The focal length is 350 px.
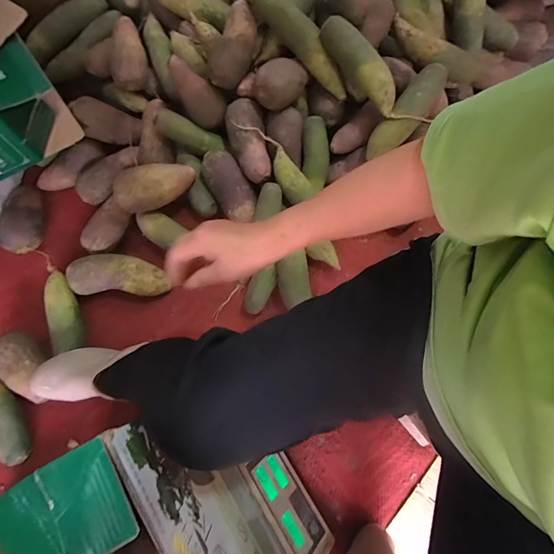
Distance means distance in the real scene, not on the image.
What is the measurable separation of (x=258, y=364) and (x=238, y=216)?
423 millimetres

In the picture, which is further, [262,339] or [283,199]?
[283,199]

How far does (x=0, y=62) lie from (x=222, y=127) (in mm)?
366

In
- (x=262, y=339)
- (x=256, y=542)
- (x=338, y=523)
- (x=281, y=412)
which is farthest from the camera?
(x=338, y=523)

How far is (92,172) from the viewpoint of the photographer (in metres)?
0.71

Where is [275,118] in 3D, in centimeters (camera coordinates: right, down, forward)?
(-0.2, -31.2, 68.3)

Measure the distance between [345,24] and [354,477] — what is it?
82.1cm

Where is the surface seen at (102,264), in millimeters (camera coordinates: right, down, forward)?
(-342, -24, 677)

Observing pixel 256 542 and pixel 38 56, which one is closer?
pixel 256 542

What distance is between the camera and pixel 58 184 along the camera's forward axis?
752 millimetres

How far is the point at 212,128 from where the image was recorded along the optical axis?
0.72 metres

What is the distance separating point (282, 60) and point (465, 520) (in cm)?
78.0

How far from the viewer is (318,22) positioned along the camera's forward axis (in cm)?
70.8

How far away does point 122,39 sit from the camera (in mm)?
709

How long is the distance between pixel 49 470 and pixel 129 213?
50.5cm

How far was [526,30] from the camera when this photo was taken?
2.627ft

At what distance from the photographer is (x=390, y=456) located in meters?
0.67

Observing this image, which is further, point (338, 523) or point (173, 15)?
point (173, 15)

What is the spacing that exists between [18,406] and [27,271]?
271 mm

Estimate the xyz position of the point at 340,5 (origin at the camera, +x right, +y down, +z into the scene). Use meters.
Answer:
(0.120, -0.515, 0.658)

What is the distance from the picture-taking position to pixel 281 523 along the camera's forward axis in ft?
1.89

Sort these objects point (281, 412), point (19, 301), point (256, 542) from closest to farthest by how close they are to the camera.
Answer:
point (281, 412) < point (256, 542) < point (19, 301)

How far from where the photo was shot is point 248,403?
0.32 metres
